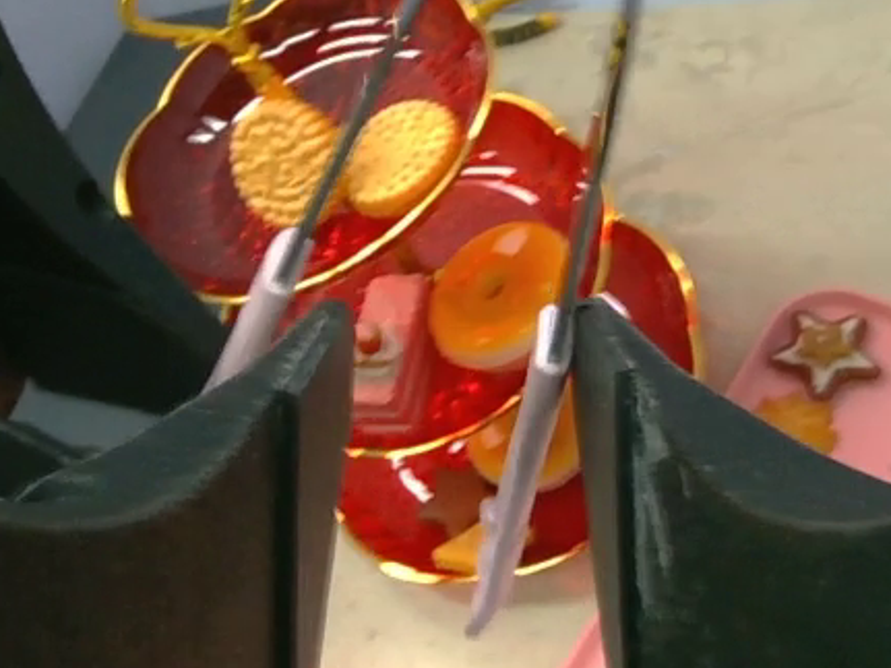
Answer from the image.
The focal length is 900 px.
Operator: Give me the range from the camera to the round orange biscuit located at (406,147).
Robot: 32.3 centimetres
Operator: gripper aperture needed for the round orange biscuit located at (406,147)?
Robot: 4.9 centimetres
